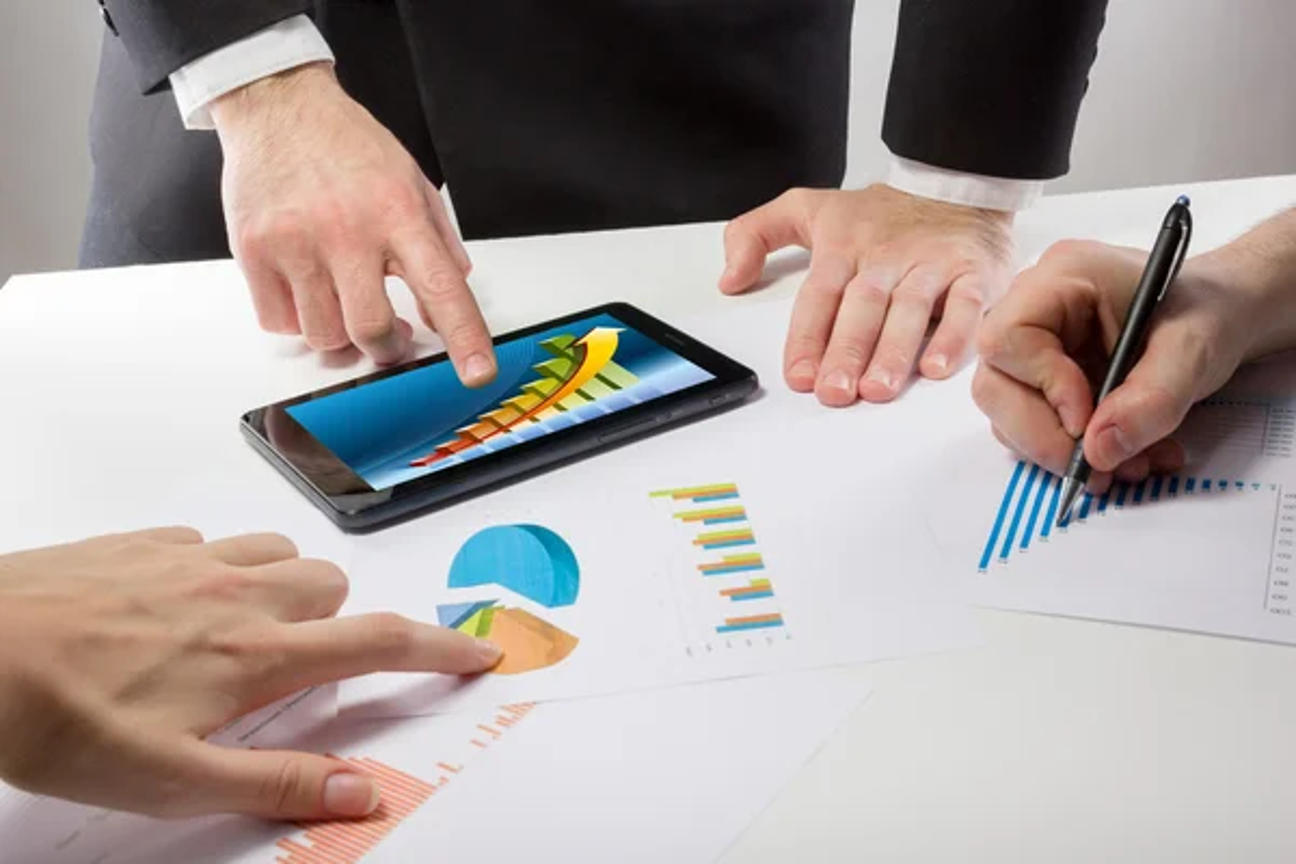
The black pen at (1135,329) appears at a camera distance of 792 mm.
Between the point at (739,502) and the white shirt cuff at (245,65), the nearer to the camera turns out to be the point at (739,502).
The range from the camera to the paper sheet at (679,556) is 746 mm.
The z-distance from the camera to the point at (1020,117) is 1038 mm.
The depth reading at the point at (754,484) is 792 mm.
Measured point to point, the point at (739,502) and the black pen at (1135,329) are 169 mm apart.
